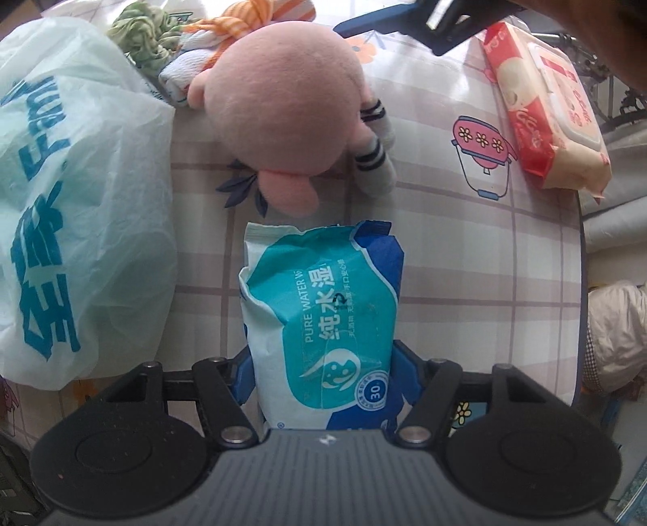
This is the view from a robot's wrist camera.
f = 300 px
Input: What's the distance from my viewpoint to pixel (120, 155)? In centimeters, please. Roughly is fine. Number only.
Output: 9
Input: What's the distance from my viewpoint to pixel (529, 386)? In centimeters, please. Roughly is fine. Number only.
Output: 7
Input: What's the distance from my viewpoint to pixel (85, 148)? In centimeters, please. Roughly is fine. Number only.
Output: 7
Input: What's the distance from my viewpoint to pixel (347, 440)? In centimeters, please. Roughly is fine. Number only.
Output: 6
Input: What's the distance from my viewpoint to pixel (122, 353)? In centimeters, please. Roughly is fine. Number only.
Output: 12
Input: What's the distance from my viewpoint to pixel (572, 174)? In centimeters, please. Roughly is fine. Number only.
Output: 19
